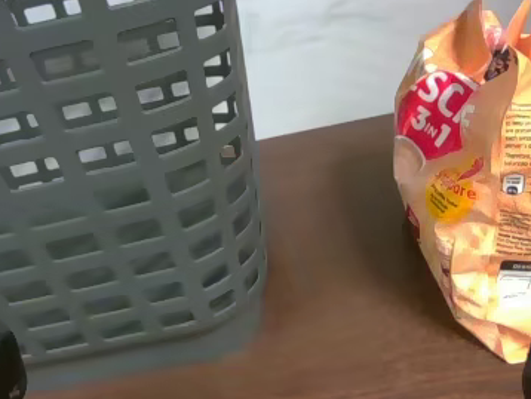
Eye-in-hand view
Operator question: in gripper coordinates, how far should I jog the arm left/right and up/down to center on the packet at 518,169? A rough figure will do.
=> 0.12 metres right, 0.02 metres down.
